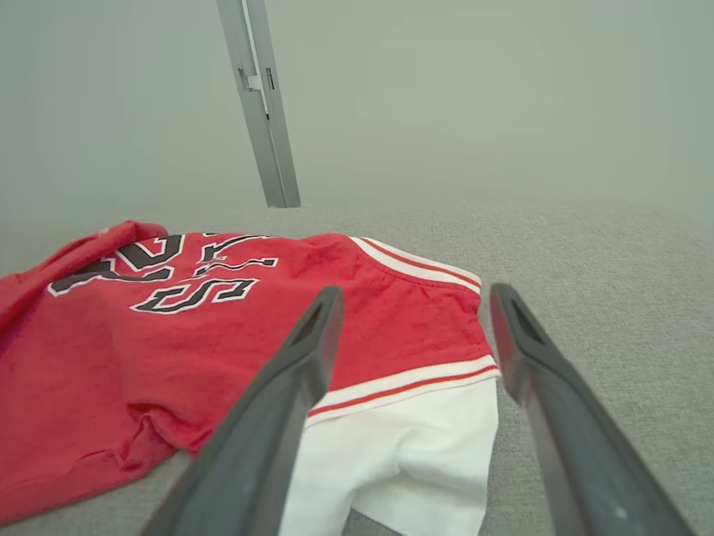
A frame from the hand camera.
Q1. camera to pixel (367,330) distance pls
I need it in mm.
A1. 235 mm

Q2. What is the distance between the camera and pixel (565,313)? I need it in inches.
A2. 10.1 in

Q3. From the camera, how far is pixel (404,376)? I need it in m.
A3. 0.212 m

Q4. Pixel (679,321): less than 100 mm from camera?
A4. Nope

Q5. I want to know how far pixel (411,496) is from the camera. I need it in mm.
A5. 171 mm

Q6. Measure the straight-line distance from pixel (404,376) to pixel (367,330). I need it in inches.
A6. 1.5 in

